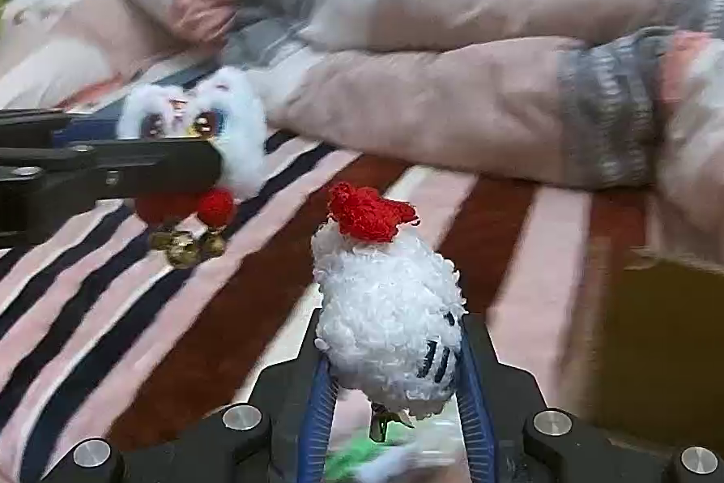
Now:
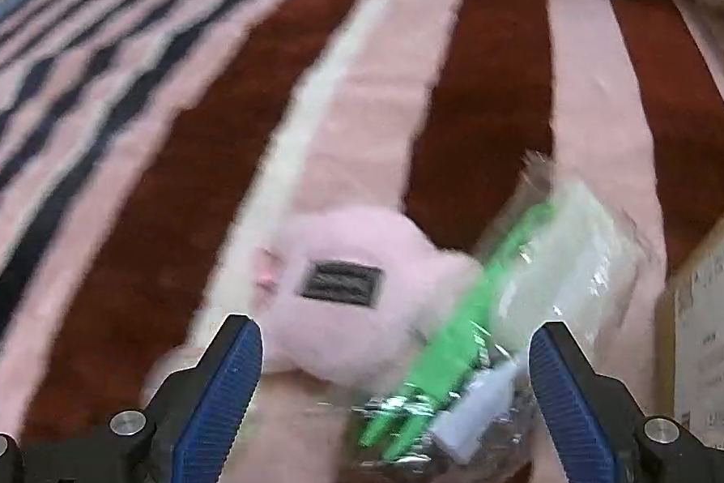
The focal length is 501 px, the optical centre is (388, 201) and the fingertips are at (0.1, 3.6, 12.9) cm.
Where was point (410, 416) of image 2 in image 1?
[343, 457]
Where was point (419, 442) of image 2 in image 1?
[347, 476]
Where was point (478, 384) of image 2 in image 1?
[387, 452]
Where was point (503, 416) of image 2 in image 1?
[398, 473]
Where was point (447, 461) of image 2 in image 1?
out of view
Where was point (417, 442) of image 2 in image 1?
[346, 475]
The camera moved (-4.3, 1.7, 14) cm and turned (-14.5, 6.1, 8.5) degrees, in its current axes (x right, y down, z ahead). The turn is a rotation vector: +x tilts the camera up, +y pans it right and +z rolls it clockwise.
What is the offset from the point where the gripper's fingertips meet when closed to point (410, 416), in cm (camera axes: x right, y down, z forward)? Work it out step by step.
In image 1: (343, 457)
Lens distortion: too large to triangulate
Estimated depth ≈ 14.6 cm
Right of the camera ≈ 0.7 cm
Down from the camera ≈ 6.7 cm
From the fingertips = (right, down, depth) - fingertips = (0.7, 6.7, 14.6) - (0.1, 3.6, 12.9) = (0.6, 3.1, 1.7) cm
If I closed now, would that point be between the fingertips? no
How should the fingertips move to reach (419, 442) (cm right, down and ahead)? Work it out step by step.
In image 1: (347, 476)
Lens distortion: too large to triangulate
Estimated depth ≈ 14.1 cm
Right of the camera ≈ 1.0 cm
Down from the camera ≈ 7.4 cm
From the fingertips = (right, down, depth) - fingertips = (1.0, 7.4, 14.1) - (0.1, 3.6, 12.9) = (0.9, 3.8, 1.2) cm
If I closed now, would that point be between the fingertips? no
